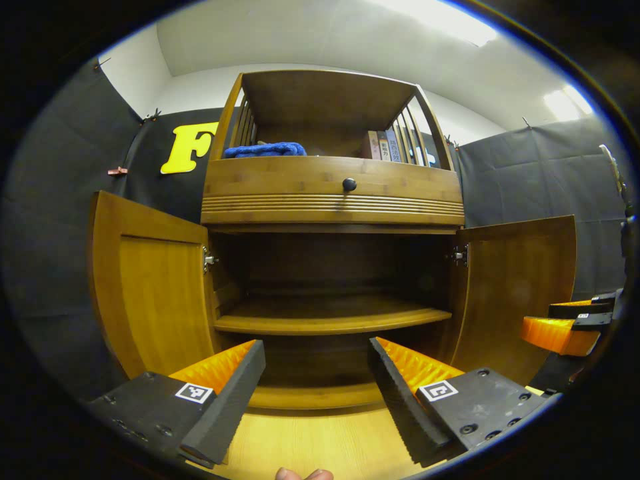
camera range to pixel column 233, row 227: 387 mm
pixel column 229, row 266 camera depth: 522 mm
pixel column 407, row 125/pixel column 203, row 284 farther from lens: Pixel column 407, row 125
distance camera to pixel column 156, row 203: 724 mm
pixel column 374, row 351 distance to camera: 126 mm
pixel column 406, row 156 depth from viewpoint: 684 mm
